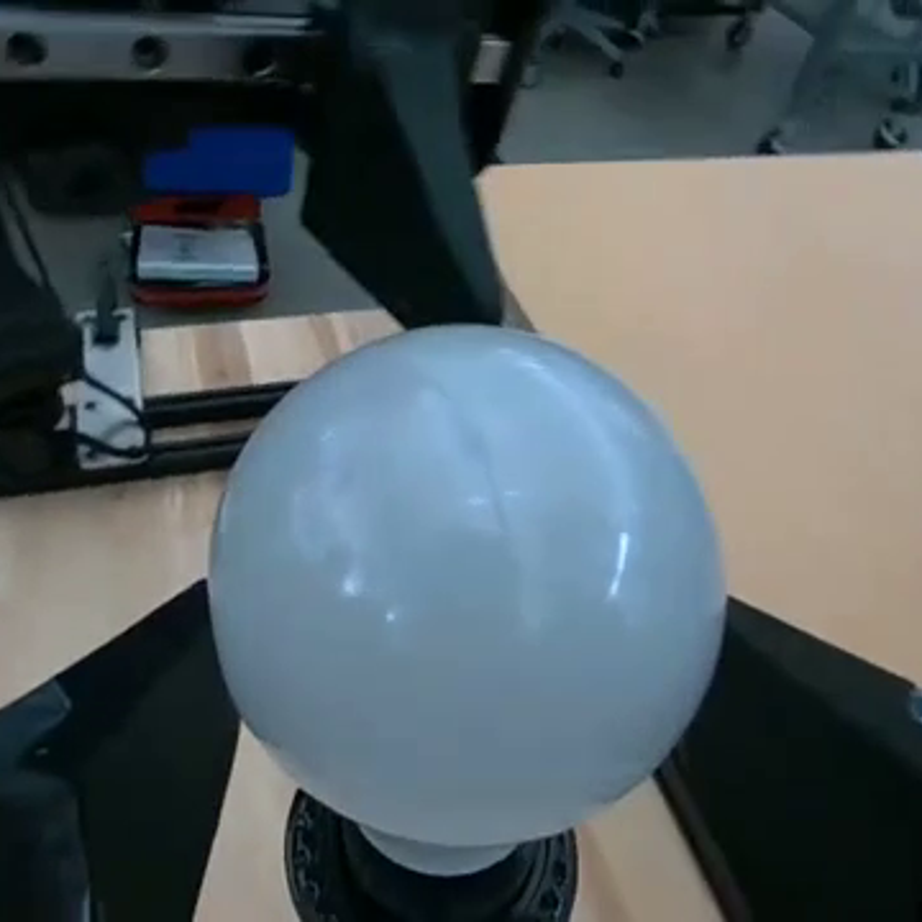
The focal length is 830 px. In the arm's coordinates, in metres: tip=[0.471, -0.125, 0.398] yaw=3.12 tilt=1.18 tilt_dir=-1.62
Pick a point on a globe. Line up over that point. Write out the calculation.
Globe: pixel (469, 590)
Spot straight below the gripper: (460, 606)
Error right in the image ≈ -0.004 m
Error up in the image ≈ -0.018 m
Image right, in the arm's axes = (cos(yaw), sin(yaw)) = (cos(3.12), sin(3.12)) = (-1.000, 0.022)
Image up, in the arm's axes = (-sin(yaw), cos(yaw)) = (-0.022, -1.000)
Move = error right × image right + error up × image up = -0.004 × (-1.000, 0.022) + (-0.018) × (-0.022, -1.000) = (0.004, 0.018) m
New position = tip + move = (0.471, -0.125) + (0.004, 0.018) = (0.475, -0.107) m
Length of the move = √(0.004² + 0.018²) = 0.018 m
Lined up already (within 0.02 m)? 0.018 < 0.02, so yes
